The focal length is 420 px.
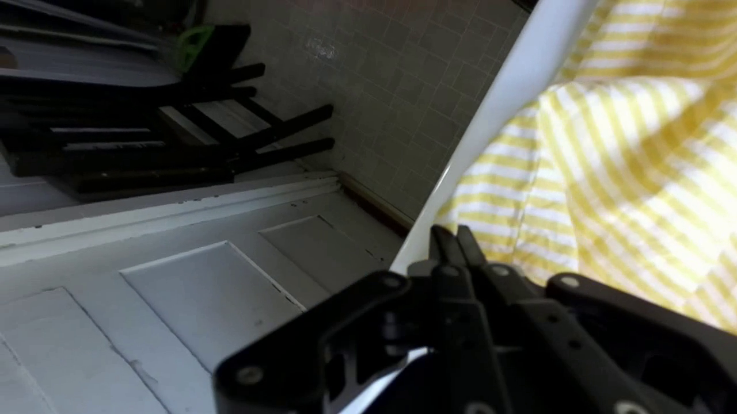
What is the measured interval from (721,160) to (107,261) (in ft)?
2.794

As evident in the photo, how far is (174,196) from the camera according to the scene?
0.926m

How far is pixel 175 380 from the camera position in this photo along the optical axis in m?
0.621

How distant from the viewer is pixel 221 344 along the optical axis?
71.5 cm

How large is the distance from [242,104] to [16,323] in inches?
40.78

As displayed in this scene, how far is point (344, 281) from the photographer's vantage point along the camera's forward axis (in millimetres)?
1034

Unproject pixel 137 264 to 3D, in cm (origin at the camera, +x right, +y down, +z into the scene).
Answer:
(-43.2, 10.4, 77.8)

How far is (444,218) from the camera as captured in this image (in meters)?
0.229

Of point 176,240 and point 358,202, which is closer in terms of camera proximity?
point 176,240

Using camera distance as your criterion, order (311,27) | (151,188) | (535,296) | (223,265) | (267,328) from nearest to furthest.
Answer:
(535,296), (267,328), (223,265), (151,188), (311,27)

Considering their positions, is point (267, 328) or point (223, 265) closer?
point (267, 328)

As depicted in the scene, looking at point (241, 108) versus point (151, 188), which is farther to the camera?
point (241, 108)

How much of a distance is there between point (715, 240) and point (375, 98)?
1.224 m

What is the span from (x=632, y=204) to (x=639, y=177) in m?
0.013

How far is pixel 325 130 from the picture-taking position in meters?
1.466

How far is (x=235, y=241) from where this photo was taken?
97.4 centimetres

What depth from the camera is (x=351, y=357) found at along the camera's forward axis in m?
0.106

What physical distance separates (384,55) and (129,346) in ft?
3.403

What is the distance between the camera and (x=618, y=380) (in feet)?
0.246

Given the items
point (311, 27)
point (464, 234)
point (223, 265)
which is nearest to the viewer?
point (464, 234)

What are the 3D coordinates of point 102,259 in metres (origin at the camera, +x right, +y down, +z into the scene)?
(-0.480, 0.090, 0.754)

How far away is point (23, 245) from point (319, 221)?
691mm

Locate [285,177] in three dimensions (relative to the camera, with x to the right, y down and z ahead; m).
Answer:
(-0.261, -0.094, 1.275)
